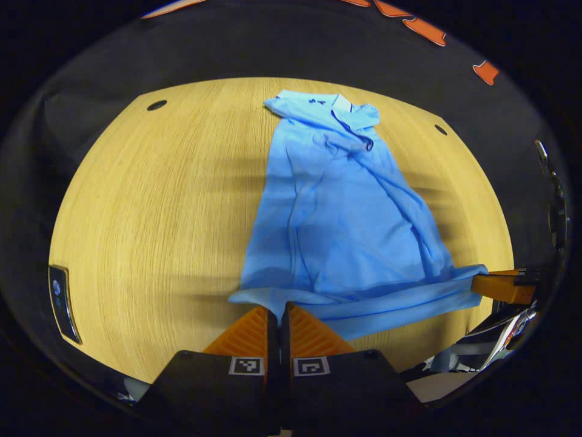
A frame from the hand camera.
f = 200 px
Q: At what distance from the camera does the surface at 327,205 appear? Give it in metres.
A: 0.250 m.
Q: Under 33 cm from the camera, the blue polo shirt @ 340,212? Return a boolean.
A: True
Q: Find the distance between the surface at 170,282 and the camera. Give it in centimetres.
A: 18.2 cm.
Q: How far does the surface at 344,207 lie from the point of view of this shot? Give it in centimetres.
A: 25.4 cm.
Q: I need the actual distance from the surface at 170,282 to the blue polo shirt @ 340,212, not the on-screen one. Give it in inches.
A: 9.2 in.
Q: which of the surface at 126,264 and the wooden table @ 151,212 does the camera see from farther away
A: The wooden table @ 151,212.
